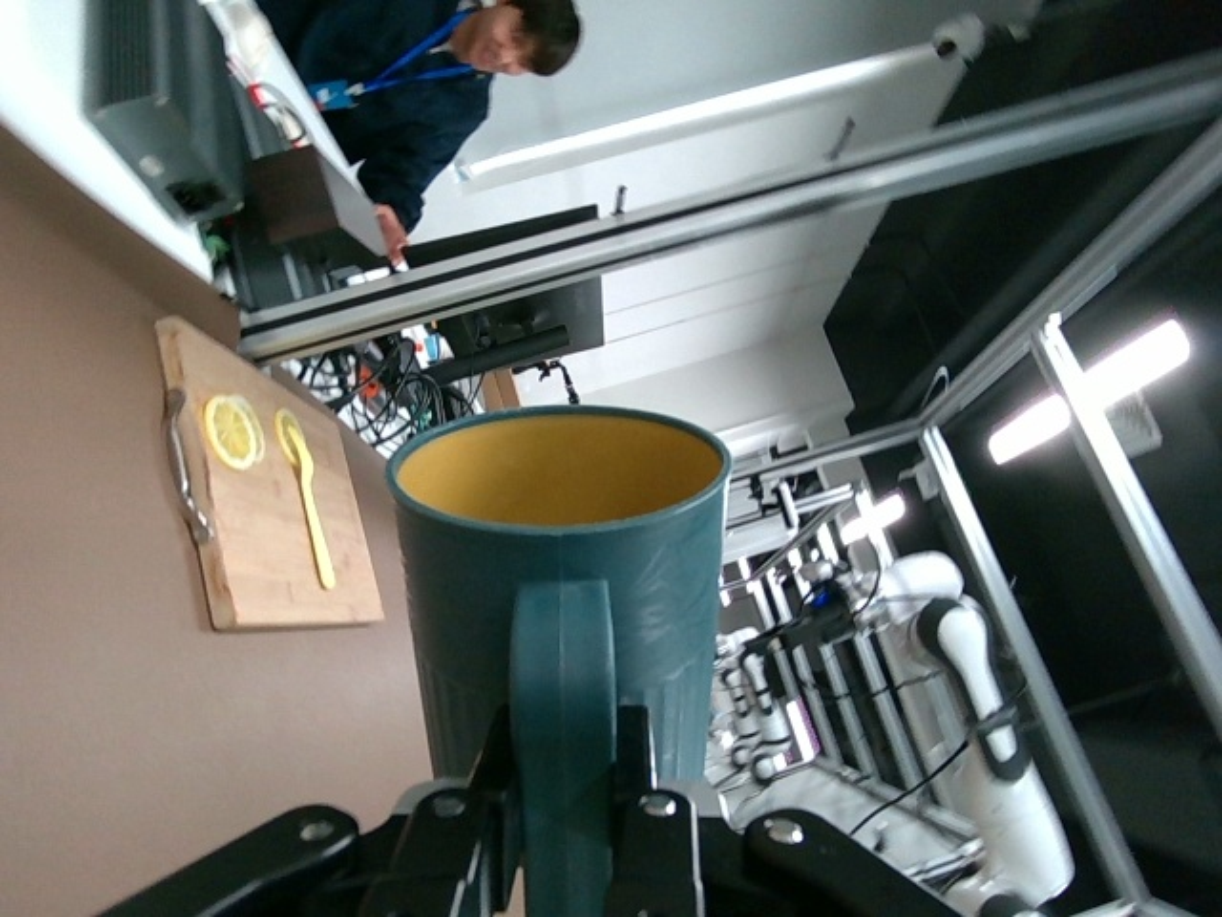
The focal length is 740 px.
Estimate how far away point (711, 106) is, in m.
3.14
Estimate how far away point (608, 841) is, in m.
0.13
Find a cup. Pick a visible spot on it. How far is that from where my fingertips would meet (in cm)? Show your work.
Where the fingertips would meet: pixel (570, 746), depth ≈ 16.4 cm
Cup: pixel (537, 574), depth ≈ 13.2 cm
Ahead = object depth − fingertip depth = 13.2 − 16.4 = -3.2 cm
Right of the fingertips ≈ -0.4 cm
Down from the fingertips ≈ -4.3 cm
Straight-line distance = √(ahead² + right² + down²) = √((-3.2)² + (-0.4)² + (-4.3)²) = 5.4 cm
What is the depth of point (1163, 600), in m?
1.24
